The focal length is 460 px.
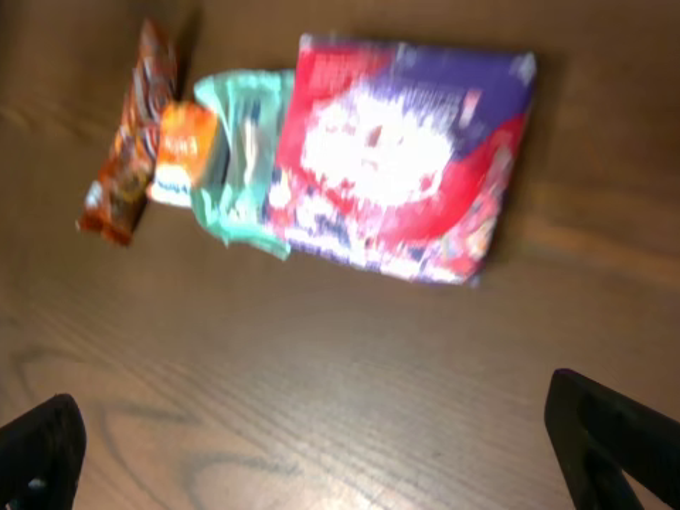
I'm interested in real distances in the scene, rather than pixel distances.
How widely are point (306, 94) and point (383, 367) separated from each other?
173mm

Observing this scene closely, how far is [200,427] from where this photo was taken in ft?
1.095

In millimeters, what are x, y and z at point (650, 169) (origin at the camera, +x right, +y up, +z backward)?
(164, 46, -257)

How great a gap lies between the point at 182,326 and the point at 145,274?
0.057 metres

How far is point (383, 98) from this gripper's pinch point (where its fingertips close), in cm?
19.3

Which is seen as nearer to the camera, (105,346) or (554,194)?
(554,194)

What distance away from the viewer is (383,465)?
28.9 cm

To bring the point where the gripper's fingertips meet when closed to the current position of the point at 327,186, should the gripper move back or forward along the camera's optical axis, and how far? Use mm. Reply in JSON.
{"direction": "forward", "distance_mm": 157}

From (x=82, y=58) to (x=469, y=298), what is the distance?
40.4 cm

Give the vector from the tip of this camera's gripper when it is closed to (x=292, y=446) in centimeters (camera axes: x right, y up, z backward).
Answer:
(-2.4, -9.5, -21.4)

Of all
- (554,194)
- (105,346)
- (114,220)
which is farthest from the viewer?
(105,346)

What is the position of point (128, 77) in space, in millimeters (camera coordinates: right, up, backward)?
(-187, 157, -389)

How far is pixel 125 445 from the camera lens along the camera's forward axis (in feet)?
1.165

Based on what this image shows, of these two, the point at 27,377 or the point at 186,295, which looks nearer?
the point at 186,295

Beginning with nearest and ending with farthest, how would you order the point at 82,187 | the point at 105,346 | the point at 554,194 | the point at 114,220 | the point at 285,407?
the point at 554,194 → the point at 285,407 → the point at 114,220 → the point at 105,346 → the point at 82,187

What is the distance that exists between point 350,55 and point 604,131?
14.7 centimetres

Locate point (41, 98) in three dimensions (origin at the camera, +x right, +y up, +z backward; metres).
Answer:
(-0.294, 0.154, -0.425)

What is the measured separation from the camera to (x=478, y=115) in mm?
234

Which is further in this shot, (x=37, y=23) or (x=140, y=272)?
(x=37, y=23)

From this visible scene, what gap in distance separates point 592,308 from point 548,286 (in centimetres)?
2.4

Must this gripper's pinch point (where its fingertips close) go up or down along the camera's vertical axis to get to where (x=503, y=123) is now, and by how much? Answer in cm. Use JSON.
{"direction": "up", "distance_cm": 9.9}

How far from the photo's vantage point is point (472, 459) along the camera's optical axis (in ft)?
0.894

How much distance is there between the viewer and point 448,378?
28.1 centimetres

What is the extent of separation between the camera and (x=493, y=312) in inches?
10.88

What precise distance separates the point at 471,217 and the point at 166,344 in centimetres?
24.9

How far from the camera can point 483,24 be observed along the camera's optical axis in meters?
0.293

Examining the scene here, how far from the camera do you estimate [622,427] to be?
74 mm
